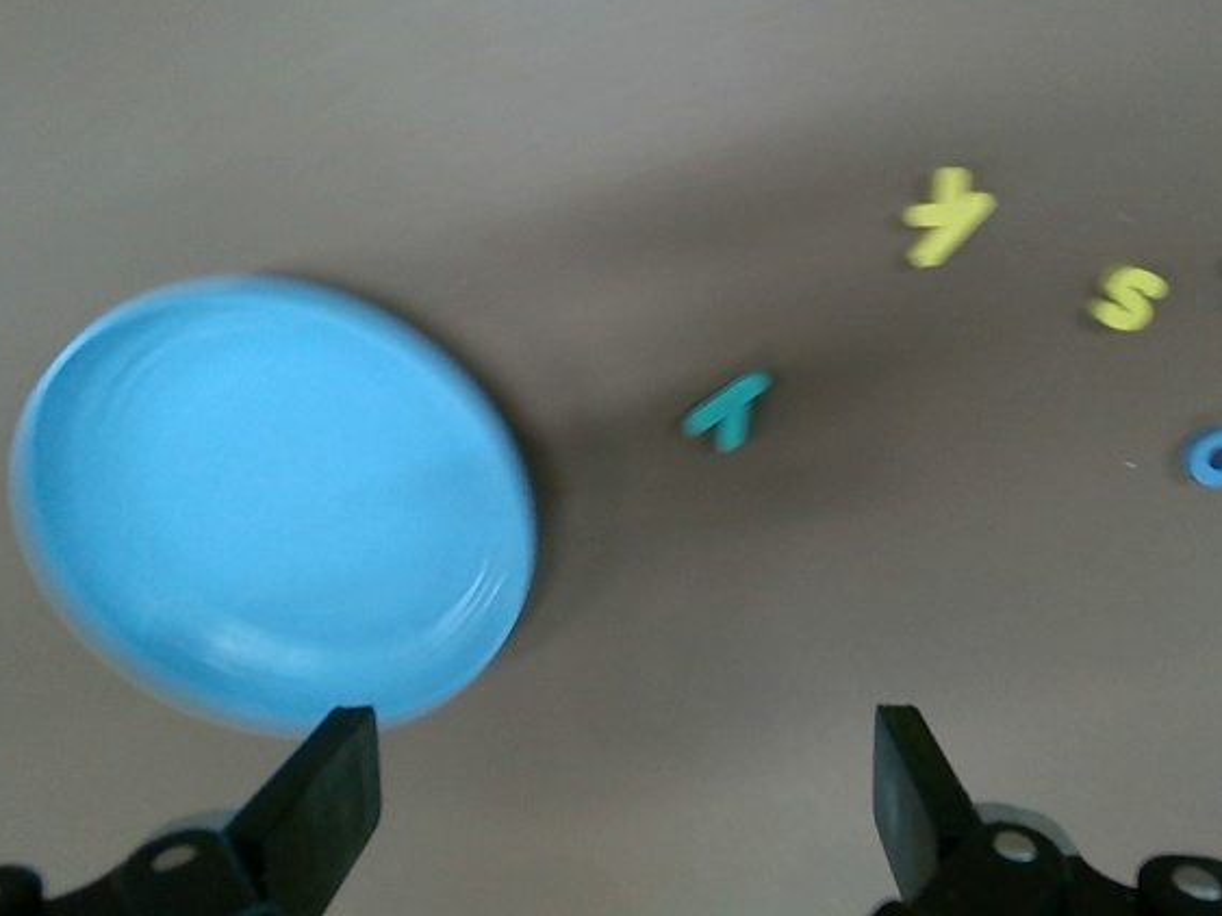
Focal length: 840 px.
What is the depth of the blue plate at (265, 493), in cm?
31.3
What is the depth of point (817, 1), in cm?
28.9
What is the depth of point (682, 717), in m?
0.395
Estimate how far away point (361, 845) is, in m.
0.139
